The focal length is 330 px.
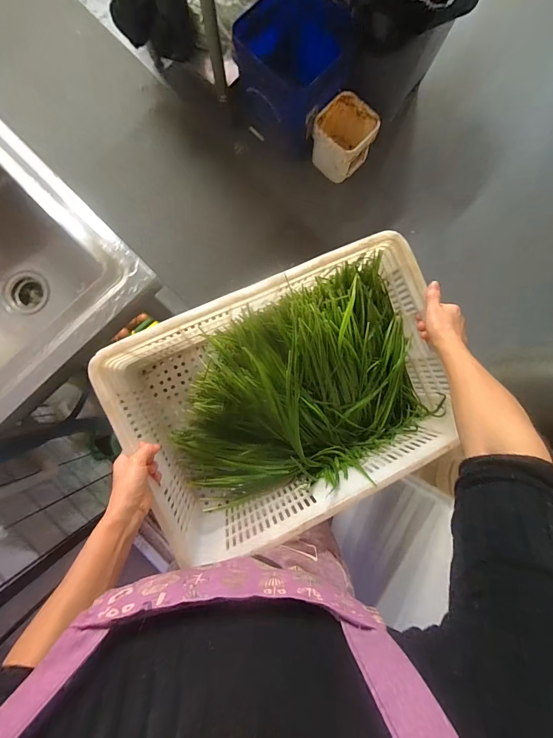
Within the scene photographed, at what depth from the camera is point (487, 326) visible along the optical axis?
4.813 feet

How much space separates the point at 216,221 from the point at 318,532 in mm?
1482

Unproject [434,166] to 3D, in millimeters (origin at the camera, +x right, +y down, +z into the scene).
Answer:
(740, -952, 1558)

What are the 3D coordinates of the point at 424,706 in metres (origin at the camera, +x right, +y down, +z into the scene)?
(0.080, 0.182, 0.179)

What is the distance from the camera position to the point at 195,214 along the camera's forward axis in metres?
1.64

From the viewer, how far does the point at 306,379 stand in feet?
2.12

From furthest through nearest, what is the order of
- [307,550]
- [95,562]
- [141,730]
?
1. [307,550]
2. [95,562]
3. [141,730]

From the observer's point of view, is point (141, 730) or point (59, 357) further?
point (59, 357)

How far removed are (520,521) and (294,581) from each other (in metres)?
0.20

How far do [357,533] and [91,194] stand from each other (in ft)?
6.13

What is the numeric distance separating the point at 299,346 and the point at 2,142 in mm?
689

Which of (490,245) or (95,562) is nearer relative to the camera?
(95,562)

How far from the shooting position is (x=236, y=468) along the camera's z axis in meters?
0.75

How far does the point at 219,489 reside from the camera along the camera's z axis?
771 mm

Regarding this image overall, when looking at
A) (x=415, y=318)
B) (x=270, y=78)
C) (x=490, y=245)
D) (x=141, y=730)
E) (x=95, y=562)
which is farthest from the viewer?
(x=490, y=245)

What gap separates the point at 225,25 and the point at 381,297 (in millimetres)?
1403

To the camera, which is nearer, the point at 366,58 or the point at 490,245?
the point at 366,58

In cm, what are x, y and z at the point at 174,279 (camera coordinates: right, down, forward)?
(-50.9, -44.5, 165.1)

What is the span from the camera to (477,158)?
144.4cm

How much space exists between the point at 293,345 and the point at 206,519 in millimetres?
431

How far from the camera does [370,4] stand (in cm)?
117.6

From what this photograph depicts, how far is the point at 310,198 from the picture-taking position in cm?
156.6

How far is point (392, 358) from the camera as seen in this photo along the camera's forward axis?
0.72 metres
